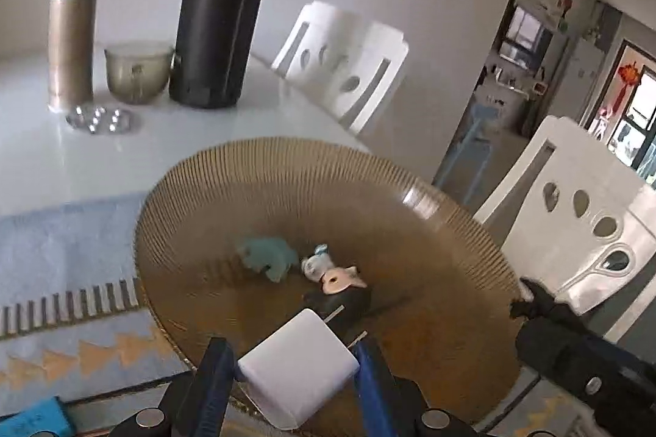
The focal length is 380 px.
If the gripper traveled in a straight line from the camera to each object, which trip would be shorter, the teal toy or the white square plug block at pixel (295, 375)?
A. the teal toy
B. the white square plug block
-> B. the white square plug block
If fog creeps into the image from the bottom edge, which of the white square plug block at pixel (295, 375) or the teal toy is swallowed first?
A. the white square plug block
B. the teal toy
-> A. the white square plug block
Moving straight from the camera at a steady speed, which of the white square plug block at pixel (295, 375) or the teal toy would be reached sooner?
A. the white square plug block
B. the teal toy
-> A. the white square plug block
